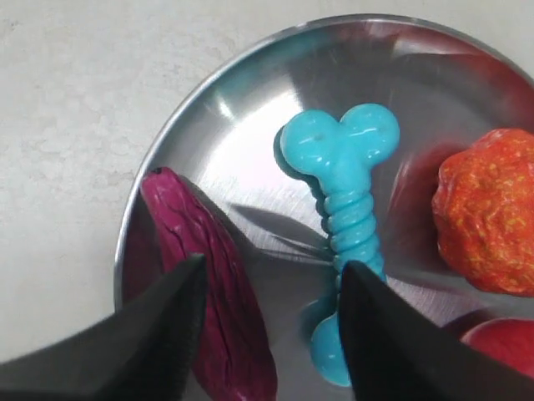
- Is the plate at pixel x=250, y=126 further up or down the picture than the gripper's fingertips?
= up
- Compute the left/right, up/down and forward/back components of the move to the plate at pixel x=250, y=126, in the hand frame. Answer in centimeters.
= 0.8 left, then 2.7 up, then 10.8 forward
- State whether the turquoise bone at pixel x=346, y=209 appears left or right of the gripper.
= right
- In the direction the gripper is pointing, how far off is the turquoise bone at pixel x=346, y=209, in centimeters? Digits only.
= 8.1
